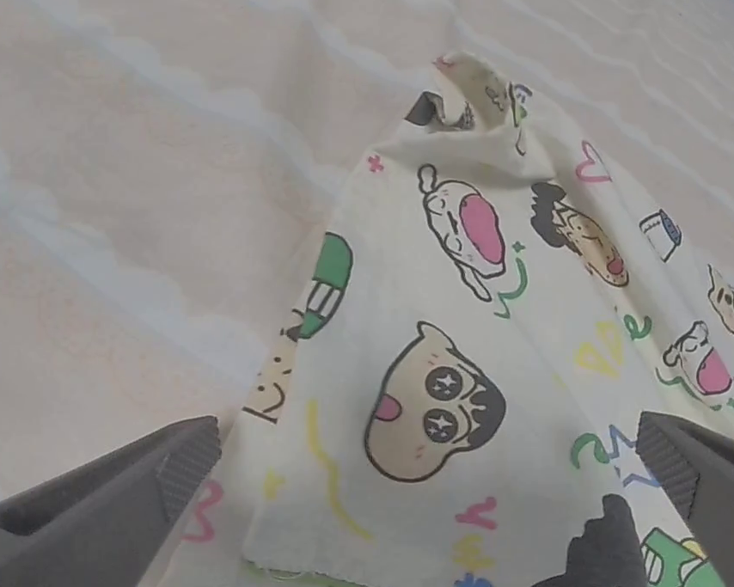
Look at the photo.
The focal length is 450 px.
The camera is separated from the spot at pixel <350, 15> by 208 millimetres.
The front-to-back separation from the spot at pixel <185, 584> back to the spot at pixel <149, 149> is 46 millimetres.
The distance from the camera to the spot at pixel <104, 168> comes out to 143 millimetres.
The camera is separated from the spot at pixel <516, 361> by 151 millimetres.
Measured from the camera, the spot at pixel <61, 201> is 134 millimetres away.
